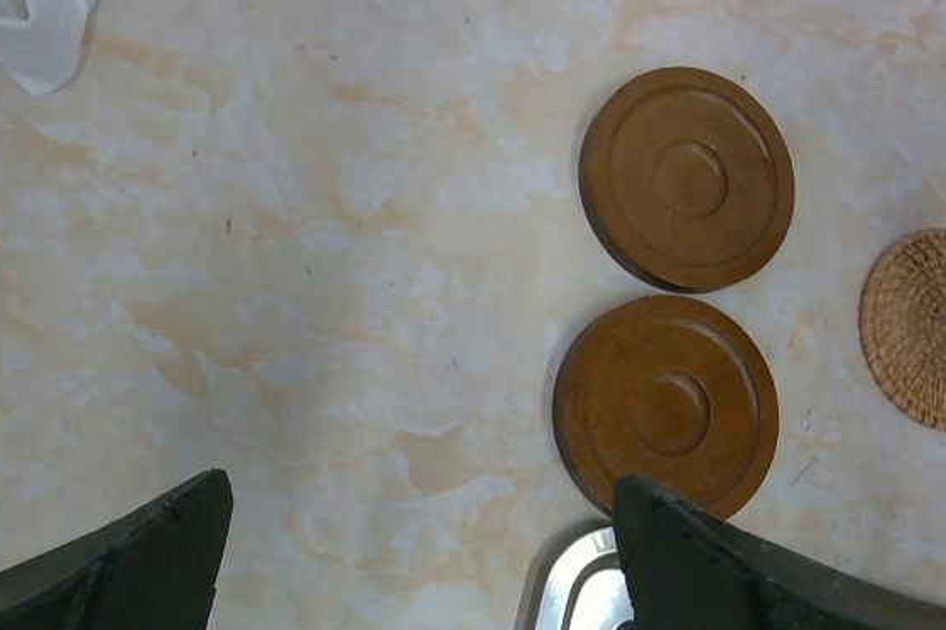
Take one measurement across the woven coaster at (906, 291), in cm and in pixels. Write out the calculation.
Real span: about 9.1 cm
Edge pixels: (904, 238), (904, 412)
Apparent span = 412 - 238 = 174 px
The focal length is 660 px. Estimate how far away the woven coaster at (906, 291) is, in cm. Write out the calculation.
Depth = focal length * real span / apparent span = 660 * 9.1 / 174 = 34.5 cm
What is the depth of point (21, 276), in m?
0.26
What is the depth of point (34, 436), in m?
0.26
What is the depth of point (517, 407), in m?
0.30
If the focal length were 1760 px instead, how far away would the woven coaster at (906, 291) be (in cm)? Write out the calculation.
Depth = focal length * real span / apparent span = 1760 * 9.1 / 174 = 92.0 cm
